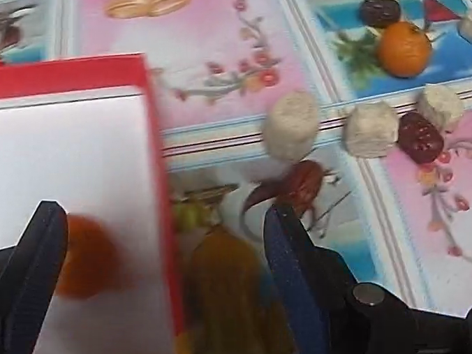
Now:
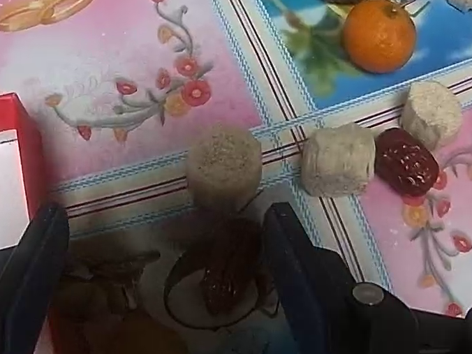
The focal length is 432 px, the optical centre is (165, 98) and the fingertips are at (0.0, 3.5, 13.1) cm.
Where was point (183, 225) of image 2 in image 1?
[257, 166]
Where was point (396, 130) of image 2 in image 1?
[414, 113]
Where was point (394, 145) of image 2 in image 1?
[411, 123]
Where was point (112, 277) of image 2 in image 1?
[201, 200]
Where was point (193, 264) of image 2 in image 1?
[263, 195]
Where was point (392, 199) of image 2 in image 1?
[409, 165]
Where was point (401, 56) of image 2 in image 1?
[419, 65]
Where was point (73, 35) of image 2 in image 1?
[172, 27]
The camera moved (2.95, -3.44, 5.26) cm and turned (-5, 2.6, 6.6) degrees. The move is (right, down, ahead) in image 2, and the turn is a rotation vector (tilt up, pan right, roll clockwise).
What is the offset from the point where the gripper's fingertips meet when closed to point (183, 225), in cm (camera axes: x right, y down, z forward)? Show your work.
In image 1: (257, 166)
Lens distortion: small
Without the rotation = (257, 166) rotated by (5, -2.6, -6.6) degrees = (241, 118)
Parallax in y = 118 - 225 = -107 px
Pixels from centre = 118 - 98 = 20 px
Depth = (focal length * move down - pixels from centre * move ahead) / parallax = (432 * (-3.44) - 20 * 5.26) / (-107) = (-1486.08 - 105.2) / (-107) = -1591.28 / (-107) = 14.9 cm
Right of the camera = (x - centre x) * depth / focal length = (183 - 165) * 14.9 / 432 = 0.6 cm
Down from the camera = (y - centre y) * depth / focal length = (225 - 98) * 14.9 / 432 = 4.4 cm
From the fingertips = (right, down, depth) - fingertips = (0.6, 4.4, 14.9) - (0.0, 3.5, 13.1) = (0.6, 0.9, 1.8) cm
Is that point where the fingertips would close? no
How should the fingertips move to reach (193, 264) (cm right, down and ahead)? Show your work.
In image 1: (263, 195)
Lens distortion: small
Without the rotation = (263, 195) rotated by (5, -2.6, -6.6) degrees = (249, 145)
Parallax in y = 145 - 264 = -119 px
Pixels from centre = 145 - 98 = 47 px
Depth = (focal length * move down - pixels from centre * move ahead) / parallax = (432 * (-3.44) - 47 * 5.26) / (-119) = (-1486.08 - 247.22) / (-119) = -1733.3 / (-119) = 14.6 cm
Right of the camera ~ 1.0 cm
Down from the camera ~ 6.0 cm
From the fingertips = (right, down, depth) - fingertips = (1.0, 6.0, 14.6) - (0.0, 3.5, 13.1) = (1.0, 2.5, 1.5) cm
Is that point where the fingertips would close? no
